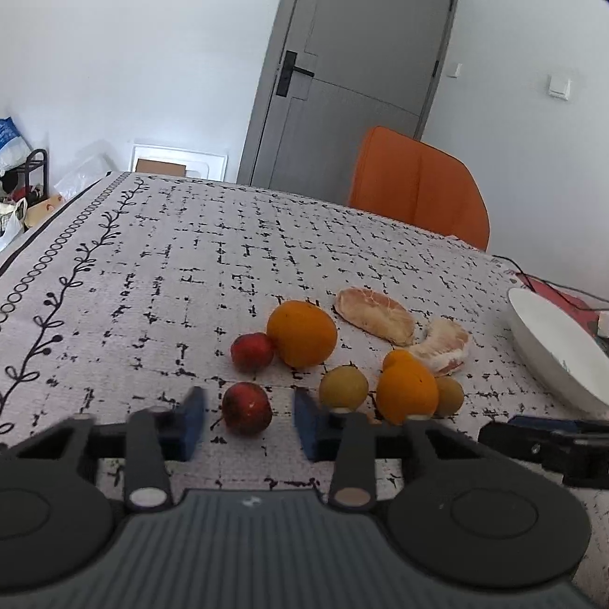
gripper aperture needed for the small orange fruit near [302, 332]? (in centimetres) ~3.7 cm
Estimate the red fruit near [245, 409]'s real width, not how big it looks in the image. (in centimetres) ~2.2 cm
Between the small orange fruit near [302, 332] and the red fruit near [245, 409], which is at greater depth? the small orange fruit
